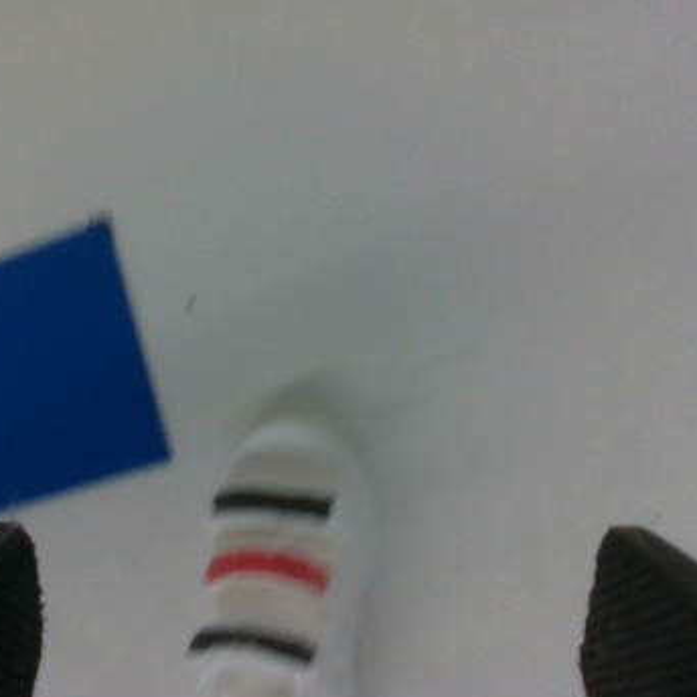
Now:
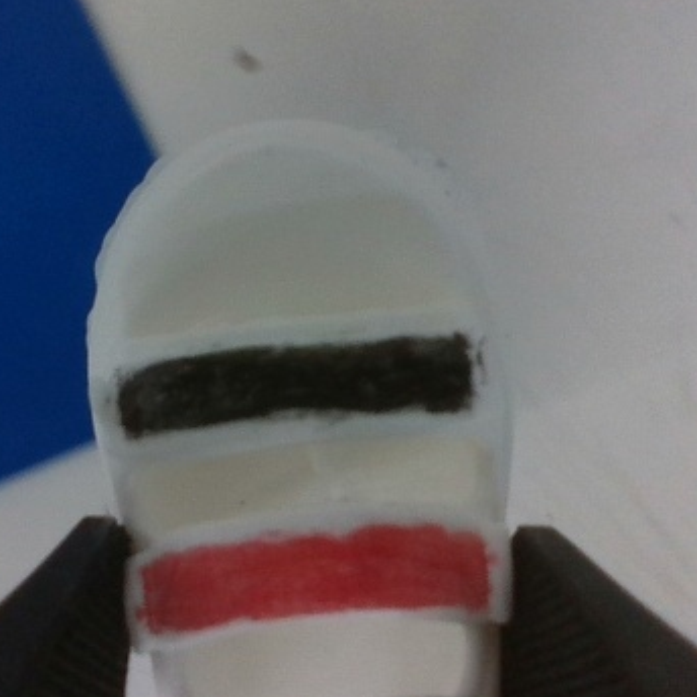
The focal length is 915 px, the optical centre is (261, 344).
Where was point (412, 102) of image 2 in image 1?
[295, 310]
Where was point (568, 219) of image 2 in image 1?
[371, 384]
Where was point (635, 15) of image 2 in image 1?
[412, 277]
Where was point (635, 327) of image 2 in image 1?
[405, 453]
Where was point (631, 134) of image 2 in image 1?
[407, 341]
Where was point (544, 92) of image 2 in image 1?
[362, 312]
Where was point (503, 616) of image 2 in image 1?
on the gripper
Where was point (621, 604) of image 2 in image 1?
on the gripper
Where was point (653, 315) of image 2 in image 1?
[415, 447]
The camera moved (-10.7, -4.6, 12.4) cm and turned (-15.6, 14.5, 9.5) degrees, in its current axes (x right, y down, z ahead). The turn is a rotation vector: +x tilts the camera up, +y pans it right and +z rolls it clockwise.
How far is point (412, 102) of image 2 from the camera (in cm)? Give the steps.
Same point in image 1: (295, 310)
Lens distortion: small
With the camera's turn undone = (295, 310) rotated by (15.6, -14.5, -9.5) degrees = (27, 62)
Parallax in x = 27 - 412 = -385 px
Pixels from centre = 27 - 261 = -234 px
Depth = (focal length * move right - pixels from centre * move ahead) / parallax = (915 * (-10.7) - (-234) * 12.4) / (-385) = (-9790.5 - (-2901.6)) / (-385) = -6888.9 / (-385) = 17.9 cm
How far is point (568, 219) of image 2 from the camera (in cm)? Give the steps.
Same point in image 1: (371, 384)
Lens distortion: small
With the camera's turn undone = (371, 384) rotated by (15.6, -14.5, -9.5) degrees = (122, 131)
Parallax in x = 122 - 568 = -446 px
Pixels from centre = 122 - 261 = -139 px
Depth = (focal length * move right - pixels from centre * move ahead) / parallax = (915 * (-10.7) - (-139) * 12.4) / (-446) = (-9790.5 - (-1723.6)) / (-446) = -8066.9 / (-446) = 18.1 cm
